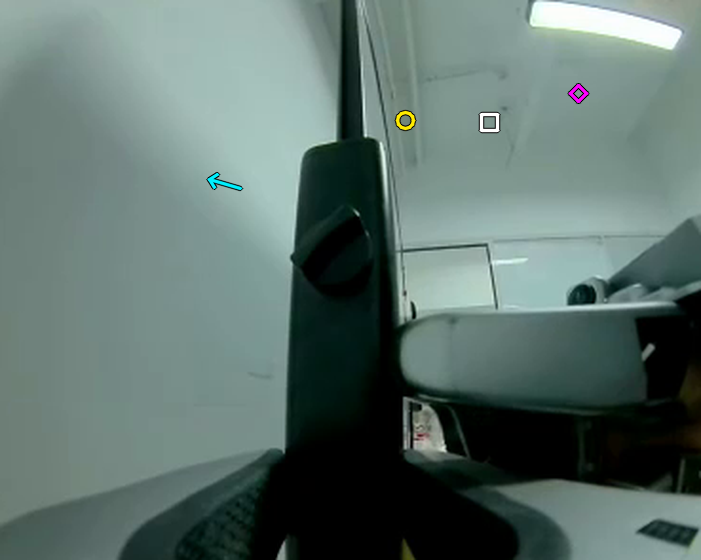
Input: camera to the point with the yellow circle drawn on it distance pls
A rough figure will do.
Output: Around 2.3 m
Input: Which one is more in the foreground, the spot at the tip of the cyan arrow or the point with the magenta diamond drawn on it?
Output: The spot at the tip of the cyan arrow
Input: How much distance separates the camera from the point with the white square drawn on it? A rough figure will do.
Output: Around 2.4 m
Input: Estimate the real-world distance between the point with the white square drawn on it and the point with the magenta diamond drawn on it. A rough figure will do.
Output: Around 0.9 m
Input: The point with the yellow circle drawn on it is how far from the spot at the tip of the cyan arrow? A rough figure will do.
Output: Around 2.2 m
